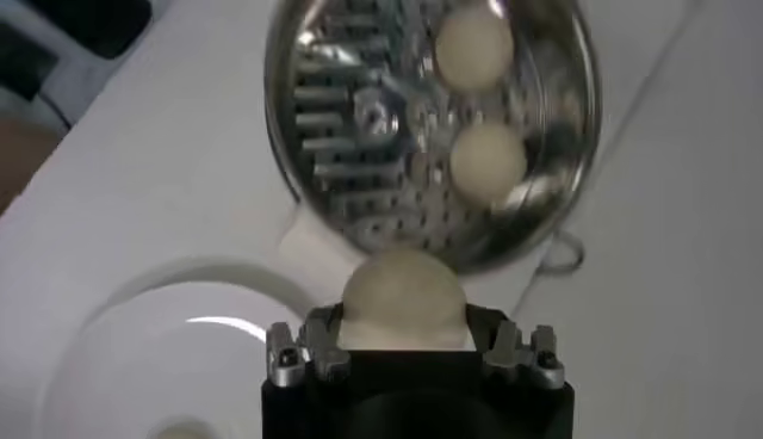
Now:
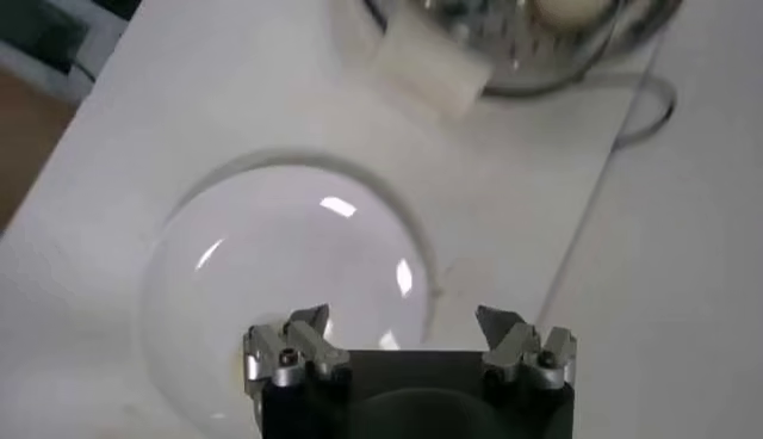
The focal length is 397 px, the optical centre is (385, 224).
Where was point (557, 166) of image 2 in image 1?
[476, 291]
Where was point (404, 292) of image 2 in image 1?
hidden
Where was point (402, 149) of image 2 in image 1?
[325, 266]
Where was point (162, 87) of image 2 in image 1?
[92, 191]
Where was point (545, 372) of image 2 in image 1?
on the gripper
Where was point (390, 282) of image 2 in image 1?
hidden
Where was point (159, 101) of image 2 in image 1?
[86, 204]
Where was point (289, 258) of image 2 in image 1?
[197, 364]
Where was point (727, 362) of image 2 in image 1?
out of view
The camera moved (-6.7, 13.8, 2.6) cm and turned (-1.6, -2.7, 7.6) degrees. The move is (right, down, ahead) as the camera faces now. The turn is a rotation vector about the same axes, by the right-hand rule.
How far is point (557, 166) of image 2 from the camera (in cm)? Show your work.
In image 1: (476, 291)
Lens distortion: small
Corrected for the turn = (476, 291) rotated by (1.6, 2.7, -7.6) degrees = (503, 266)
Disparity in y = 266 - 166 = 100 px
Pixels from centre = 266 - 224 = 42 px
Depth = (focal length × move down - pixels from centre × move ahead) / disparity = (397 × 13.8 - 42 × 2.6) / 100 = (5478.6 - 109.2) / 100 = 5369.4 / 100 = 53.7 cm
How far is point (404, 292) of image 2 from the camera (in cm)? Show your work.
In image 1: hidden, so can't triangulate
Depth ≈ 45.8 cm
